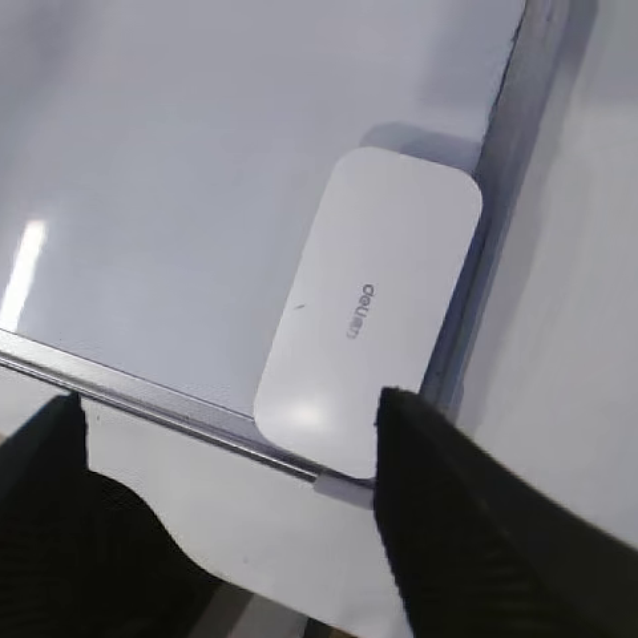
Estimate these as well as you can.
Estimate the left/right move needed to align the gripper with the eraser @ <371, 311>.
Right 59 mm
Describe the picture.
A white rounded rectangular object lies on the corner of a glossy, metal-framed board resting on a white surface, with dark gripper fingers at the bottom of the view.
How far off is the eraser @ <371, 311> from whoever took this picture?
254 mm
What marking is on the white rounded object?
It has a small grey "deli" logo printed near its middle.
